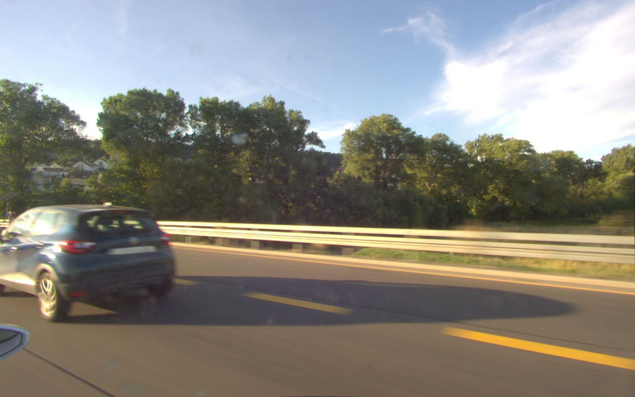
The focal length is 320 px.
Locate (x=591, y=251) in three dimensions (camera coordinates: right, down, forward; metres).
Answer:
(5.87, 0.98, 6.97)

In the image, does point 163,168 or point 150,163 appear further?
point 150,163

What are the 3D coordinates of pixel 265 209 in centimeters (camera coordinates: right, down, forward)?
(-956, 87, 5918)

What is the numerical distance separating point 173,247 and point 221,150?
218 ft

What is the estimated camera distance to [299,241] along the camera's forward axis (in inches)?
432

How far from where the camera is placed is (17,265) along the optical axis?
493 centimetres

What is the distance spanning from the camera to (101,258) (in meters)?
4.13

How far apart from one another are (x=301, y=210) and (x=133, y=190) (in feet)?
108

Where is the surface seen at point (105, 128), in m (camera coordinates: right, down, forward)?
(-42.86, -14.66, 65.51)

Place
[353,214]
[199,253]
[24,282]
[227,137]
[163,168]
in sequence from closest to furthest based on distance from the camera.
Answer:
[24,282] → [199,253] → [163,168] → [353,214] → [227,137]

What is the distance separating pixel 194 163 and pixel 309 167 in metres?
23.3

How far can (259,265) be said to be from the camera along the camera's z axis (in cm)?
888

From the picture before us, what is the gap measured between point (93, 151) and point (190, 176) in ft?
65.4

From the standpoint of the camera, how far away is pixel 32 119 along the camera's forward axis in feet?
173

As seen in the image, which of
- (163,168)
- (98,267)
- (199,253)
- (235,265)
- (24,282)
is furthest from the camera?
(163,168)

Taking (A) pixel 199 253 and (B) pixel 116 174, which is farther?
(B) pixel 116 174

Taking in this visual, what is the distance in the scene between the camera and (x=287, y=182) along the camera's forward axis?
72.1m

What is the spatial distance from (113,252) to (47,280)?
3.67 ft

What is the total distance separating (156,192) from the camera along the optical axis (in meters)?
54.6

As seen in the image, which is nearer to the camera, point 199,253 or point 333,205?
point 199,253

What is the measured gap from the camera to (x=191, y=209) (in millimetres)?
55541

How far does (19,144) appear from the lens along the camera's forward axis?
56.4 m

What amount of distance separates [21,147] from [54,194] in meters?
9.74
